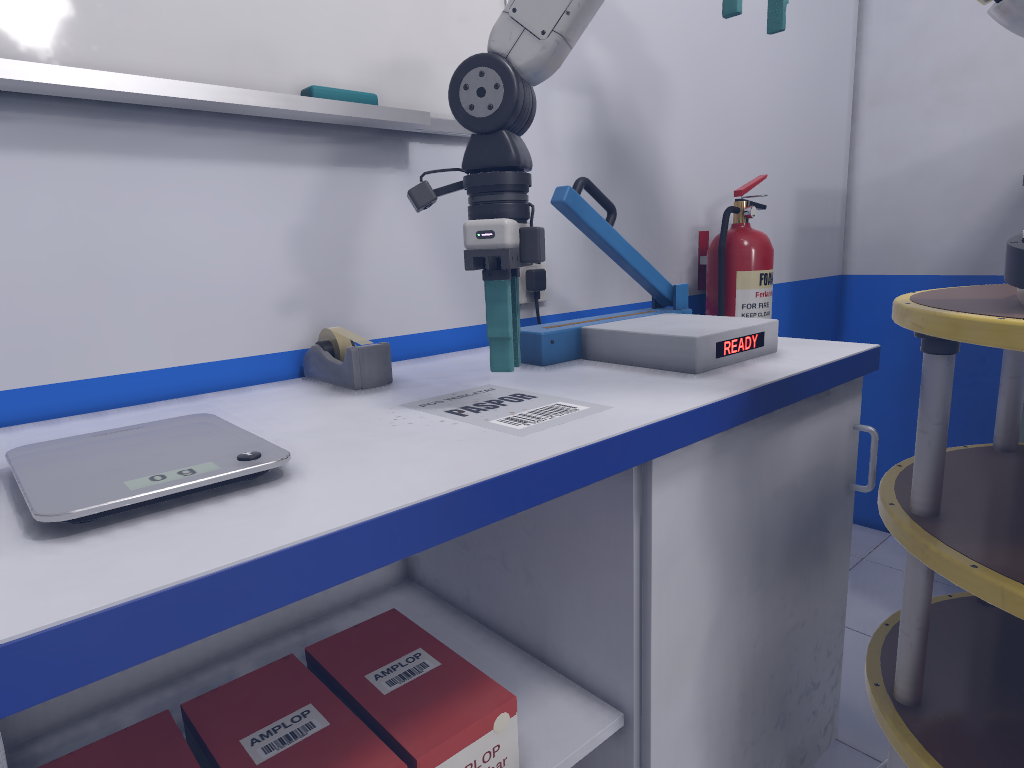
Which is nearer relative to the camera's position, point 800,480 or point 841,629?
point 800,480

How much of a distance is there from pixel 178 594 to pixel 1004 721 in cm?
84.4

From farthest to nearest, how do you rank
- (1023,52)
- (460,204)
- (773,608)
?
(1023,52), (460,204), (773,608)

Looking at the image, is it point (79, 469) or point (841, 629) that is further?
point (841, 629)

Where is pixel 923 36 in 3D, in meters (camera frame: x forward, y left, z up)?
(1.855, -1.168, 0.987)

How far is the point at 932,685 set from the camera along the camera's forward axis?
0.776 meters

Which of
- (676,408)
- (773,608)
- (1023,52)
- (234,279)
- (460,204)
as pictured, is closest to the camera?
(676,408)

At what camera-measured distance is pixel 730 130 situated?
1.590 m

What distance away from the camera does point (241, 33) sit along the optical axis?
0.814 meters

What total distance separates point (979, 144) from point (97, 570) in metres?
2.225

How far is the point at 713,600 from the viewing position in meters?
0.805

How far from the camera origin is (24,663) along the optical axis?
31.4cm

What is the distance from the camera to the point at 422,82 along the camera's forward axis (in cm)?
99.3

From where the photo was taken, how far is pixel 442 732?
61.6 cm

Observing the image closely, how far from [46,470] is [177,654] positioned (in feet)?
1.527

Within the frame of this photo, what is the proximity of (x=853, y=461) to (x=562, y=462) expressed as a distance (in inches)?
28.25

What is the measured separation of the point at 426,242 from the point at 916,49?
170.1cm

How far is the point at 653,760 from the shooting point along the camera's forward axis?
2.487 ft

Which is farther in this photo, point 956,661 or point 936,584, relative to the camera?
point 936,584

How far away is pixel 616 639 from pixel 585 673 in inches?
3.32

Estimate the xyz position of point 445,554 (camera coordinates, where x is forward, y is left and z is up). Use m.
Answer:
(0.993, 0.101, -0.259)

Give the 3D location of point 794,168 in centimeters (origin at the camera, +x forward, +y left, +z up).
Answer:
(182.8, -79.0, 60.3)

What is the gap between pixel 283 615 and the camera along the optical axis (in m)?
0.949
